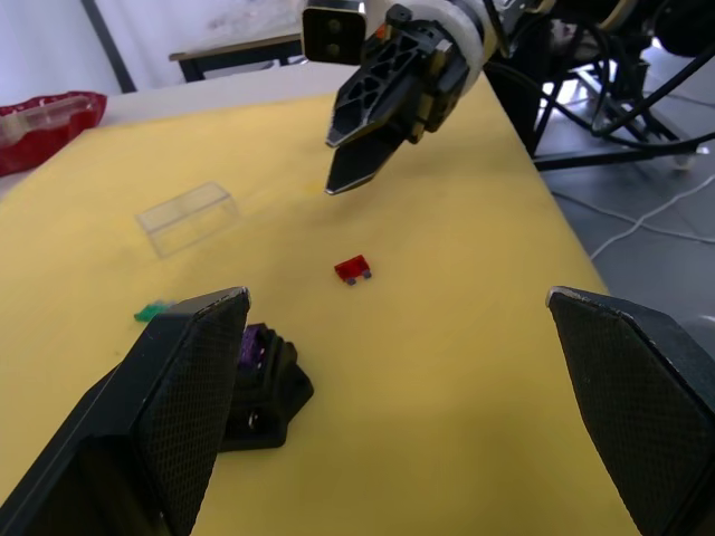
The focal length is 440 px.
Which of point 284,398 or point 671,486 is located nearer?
point 671,486

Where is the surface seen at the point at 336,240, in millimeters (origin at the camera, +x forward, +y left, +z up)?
(288, 11, 17)

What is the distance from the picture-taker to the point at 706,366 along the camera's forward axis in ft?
0.206

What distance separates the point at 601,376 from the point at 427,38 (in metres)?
0.219

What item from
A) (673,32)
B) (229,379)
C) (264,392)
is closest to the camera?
(229,379)

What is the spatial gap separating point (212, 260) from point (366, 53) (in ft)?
0.544

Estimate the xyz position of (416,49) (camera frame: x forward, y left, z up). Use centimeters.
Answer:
(23.8, -3.4, 11.8)

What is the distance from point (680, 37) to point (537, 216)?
177 mm

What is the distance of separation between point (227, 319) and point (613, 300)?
75mm

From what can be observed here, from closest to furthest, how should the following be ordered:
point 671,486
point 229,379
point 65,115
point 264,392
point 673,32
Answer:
1. point 671,486
2. point 229,379
3. point 264,392
4. point 673,32
5. point 65,115

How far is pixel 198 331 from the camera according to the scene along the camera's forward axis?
0.073 m

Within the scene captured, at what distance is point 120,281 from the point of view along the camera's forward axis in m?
0.298

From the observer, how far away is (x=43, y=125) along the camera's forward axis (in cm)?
61.2

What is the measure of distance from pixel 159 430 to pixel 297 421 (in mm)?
135

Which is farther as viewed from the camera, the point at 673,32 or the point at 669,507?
the point at 673,32

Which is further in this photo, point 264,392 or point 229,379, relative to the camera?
point 264,392

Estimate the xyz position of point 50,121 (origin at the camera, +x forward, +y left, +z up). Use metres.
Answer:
(0.618, 0.430, 0.206)

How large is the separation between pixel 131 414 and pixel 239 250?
0.252m

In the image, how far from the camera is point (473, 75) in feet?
0.908

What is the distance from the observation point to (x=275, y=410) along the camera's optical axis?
0.581 ft

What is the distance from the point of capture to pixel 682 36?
304mm

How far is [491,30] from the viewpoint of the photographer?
0.909ft

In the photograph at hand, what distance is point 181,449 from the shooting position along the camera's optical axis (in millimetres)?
66
